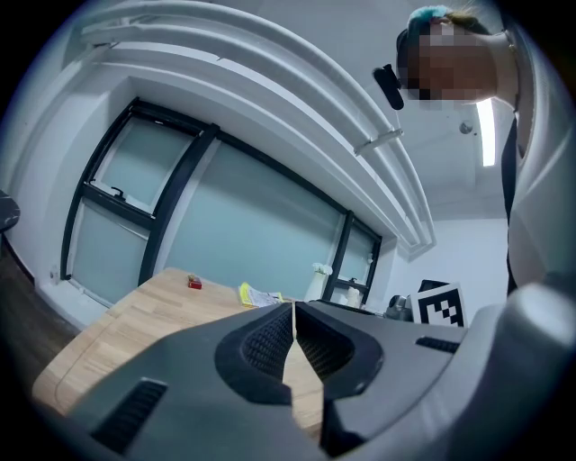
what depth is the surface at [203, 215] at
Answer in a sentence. The surface at [203, 215] sits 91.3 centimetres from the camera.
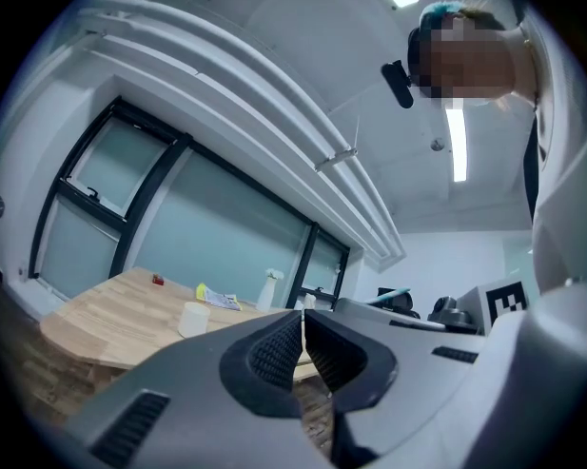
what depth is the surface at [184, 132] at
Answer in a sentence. The surface at [184, 132] sits 90.6 centimetres from the camera.
